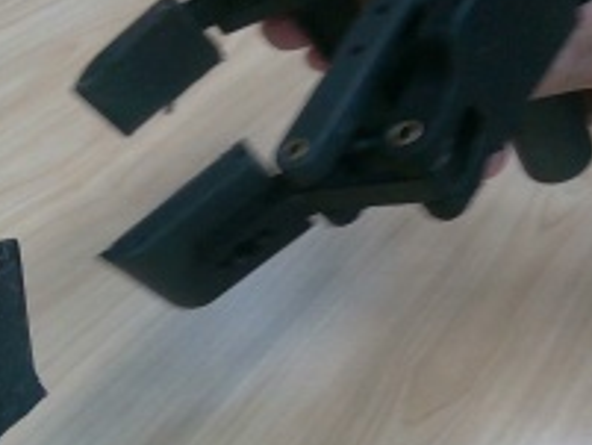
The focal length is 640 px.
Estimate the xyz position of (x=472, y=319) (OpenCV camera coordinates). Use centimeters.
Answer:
(7.6, 4.2, 27.8)

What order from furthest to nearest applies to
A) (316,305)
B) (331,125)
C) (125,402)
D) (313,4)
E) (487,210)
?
1. (487,210)
2. (316,305)
3. (125,402)
4. (313,4)
5. (331,125)

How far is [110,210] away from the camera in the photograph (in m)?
0.30

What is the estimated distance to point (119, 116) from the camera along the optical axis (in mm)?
194

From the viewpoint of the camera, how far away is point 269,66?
1.257ft

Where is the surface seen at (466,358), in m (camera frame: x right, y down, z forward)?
(0.071, 0.056, 0.266)

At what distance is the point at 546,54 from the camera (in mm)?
125

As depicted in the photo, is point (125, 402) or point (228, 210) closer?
point (228, 210)

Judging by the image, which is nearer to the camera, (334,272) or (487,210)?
(334,272)

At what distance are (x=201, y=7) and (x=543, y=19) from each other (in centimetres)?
9.8

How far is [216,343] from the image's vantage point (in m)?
0.26

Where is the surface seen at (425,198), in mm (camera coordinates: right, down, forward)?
(22, -4, 111)

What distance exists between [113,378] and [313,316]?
86 millimetres

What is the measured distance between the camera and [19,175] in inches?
12.41

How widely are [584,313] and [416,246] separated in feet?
0.26

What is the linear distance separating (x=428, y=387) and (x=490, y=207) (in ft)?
0.35

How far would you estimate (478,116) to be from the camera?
116mm

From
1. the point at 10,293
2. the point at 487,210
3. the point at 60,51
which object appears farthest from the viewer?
the point at 60,51

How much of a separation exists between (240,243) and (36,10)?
34.9cm

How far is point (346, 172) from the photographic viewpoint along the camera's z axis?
11.6 cm

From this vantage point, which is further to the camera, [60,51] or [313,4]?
[60,51]

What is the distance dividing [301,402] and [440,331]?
0.225 ft

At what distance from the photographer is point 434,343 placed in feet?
0.88
